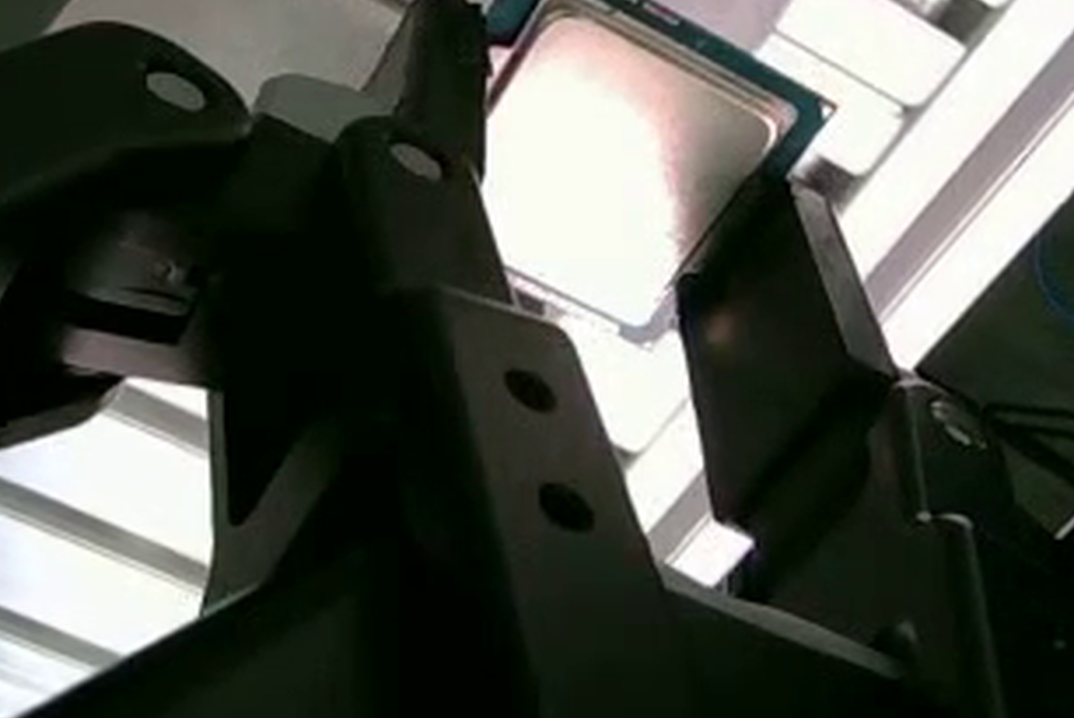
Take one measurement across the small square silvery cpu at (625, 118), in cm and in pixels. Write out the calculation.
Real span ≈ 3.5 cm
Endpoints: (527, 282), (684, 21)
Span in pixels = sqrt((684 - 527)^2 + (282 - 21)^2) = 305 px
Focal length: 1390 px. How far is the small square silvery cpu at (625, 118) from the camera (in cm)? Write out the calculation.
Distance = focal length * real span / span in pixels = 1390 * 3.5 / 305 = 16.0 cm
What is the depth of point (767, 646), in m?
0.09
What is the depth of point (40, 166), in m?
0.10
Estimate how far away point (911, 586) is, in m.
0.10
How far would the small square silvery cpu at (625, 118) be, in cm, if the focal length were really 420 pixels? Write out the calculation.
Distance = focal length * real span / span in pixels = 420 * 3.5 / 305 = 4.8 cm
